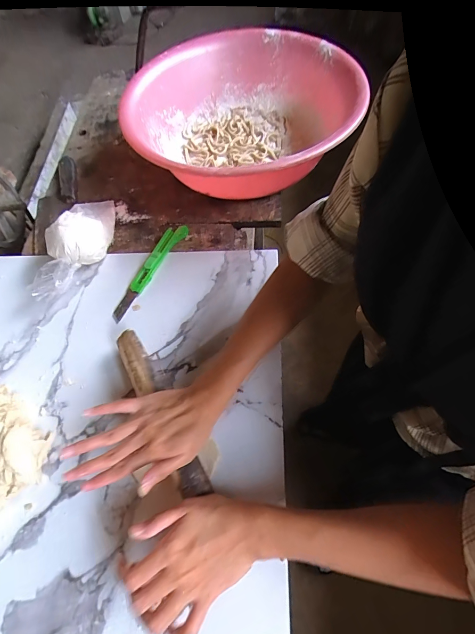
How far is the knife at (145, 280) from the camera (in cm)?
51.8
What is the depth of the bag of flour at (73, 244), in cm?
52.2
